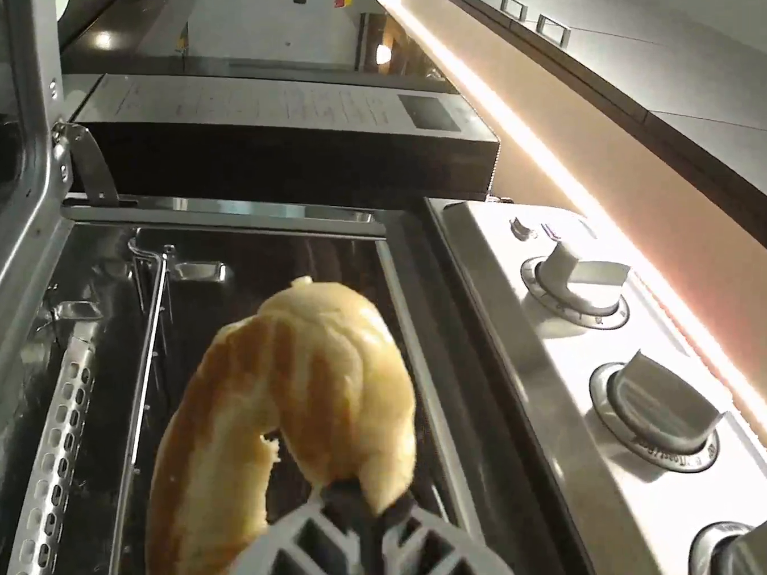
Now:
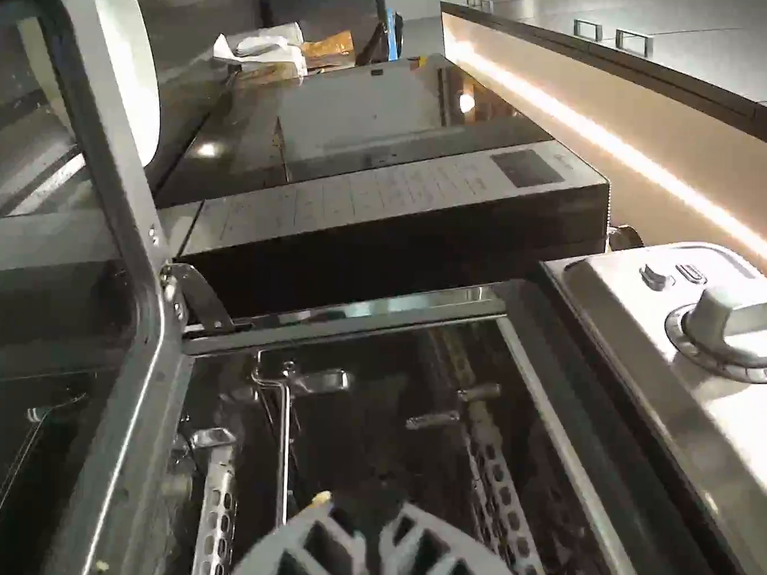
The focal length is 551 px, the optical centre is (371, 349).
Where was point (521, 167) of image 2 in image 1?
[423, 111]
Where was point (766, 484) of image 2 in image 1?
[582, 410]
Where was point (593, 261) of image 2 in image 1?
[471, 205]
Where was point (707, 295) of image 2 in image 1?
[559, 247]
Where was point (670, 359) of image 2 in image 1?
[521, 298]
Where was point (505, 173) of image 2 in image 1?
[408, 112]
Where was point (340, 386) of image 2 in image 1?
[217, 278]
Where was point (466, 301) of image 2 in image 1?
[349, 220]
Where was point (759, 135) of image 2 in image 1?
[641, 139]
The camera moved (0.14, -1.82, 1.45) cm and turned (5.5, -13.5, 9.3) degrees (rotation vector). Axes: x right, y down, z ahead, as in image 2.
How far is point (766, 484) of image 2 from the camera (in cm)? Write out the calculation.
Match in image 1: (582, 410)
Lens distortion: too large to triangulate
Estimated depth ≈ 14.9 cm
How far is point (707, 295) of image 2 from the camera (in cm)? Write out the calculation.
Match in image 1: (559, 247)
Lens distortion: too large to triangulate
Estimated depth ≈ 19.0 cm
